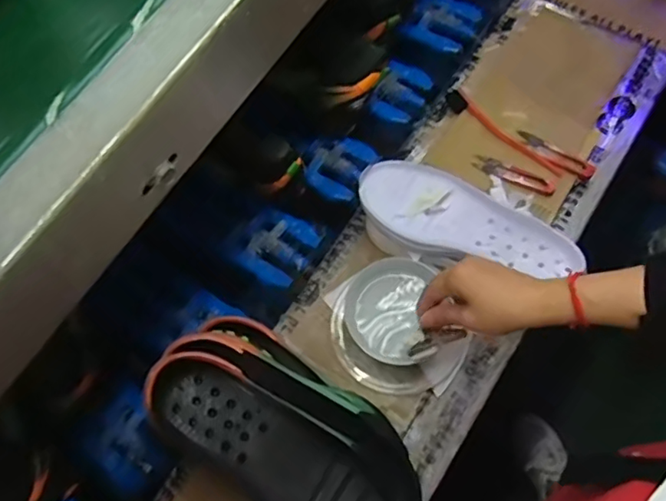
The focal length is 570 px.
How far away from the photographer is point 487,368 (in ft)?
2.023

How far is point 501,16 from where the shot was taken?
0.774 m

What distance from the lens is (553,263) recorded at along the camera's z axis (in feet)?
1.951

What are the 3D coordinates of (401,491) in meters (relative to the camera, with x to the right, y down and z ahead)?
(0.063, 0.221, 0.521)

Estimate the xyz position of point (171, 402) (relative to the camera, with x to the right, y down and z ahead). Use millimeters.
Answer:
(-150, 140, 525)

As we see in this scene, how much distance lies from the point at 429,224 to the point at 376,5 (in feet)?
0.946

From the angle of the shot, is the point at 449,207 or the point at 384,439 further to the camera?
the point at 449,207

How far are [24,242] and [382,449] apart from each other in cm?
36.4

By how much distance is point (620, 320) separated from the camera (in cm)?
42.8

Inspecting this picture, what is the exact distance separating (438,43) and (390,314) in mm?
432

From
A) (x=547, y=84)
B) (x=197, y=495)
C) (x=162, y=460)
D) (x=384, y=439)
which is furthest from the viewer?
(x=547, y=84)

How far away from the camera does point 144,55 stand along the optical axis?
328 millimetres

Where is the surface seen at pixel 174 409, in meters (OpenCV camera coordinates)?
(-0.147, 0.147, 0.524)

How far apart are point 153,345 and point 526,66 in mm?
595

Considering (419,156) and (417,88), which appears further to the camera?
(417,88)

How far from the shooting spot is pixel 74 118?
12.27 inches

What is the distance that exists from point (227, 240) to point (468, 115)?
344 mm

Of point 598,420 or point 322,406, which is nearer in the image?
point 322,406

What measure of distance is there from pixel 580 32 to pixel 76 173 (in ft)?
2.284

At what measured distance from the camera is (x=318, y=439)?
1.725 ft

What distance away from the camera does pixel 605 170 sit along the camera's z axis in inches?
26.80

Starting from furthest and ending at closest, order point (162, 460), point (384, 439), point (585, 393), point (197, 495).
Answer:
point (585, 393) → point (162, 460) → point (197, 495) → point (384, 439)

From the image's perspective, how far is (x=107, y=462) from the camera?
64.3 cm
